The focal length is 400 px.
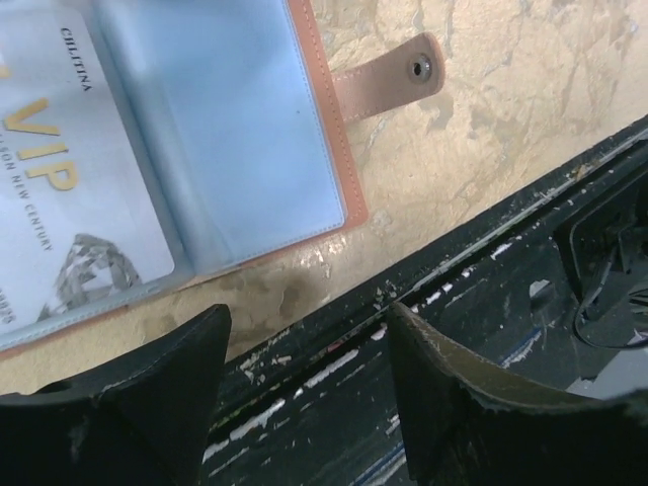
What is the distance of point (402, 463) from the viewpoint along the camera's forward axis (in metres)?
0.196

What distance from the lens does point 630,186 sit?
0.862ft

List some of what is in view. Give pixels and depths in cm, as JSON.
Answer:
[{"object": "VIP card", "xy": [61, 203], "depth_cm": 11.8}, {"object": "card holder", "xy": [253, 132], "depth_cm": 14.3}, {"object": "black rail", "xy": [487, 304], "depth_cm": 21.9}]

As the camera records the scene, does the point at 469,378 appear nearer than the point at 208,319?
Yes

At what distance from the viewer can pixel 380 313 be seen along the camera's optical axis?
0.632ft

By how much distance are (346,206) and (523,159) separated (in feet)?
0.419

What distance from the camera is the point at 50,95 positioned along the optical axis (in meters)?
0.114

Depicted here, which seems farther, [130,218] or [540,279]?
[540,279]

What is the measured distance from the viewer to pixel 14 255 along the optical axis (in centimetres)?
11.4

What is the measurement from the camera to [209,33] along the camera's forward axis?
133mm

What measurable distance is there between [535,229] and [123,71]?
223mm

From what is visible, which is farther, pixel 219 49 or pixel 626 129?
pixel 626 129

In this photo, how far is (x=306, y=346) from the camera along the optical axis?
0.176 meters

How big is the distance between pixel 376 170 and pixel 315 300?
0.066m

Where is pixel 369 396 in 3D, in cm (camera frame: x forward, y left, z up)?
(18.9, -1.9, -7.2)

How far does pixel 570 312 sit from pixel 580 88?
142 millimetres

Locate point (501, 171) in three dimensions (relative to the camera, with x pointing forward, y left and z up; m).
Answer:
(0.221, -0.097, 0.042)

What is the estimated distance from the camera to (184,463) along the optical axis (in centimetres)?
10.0
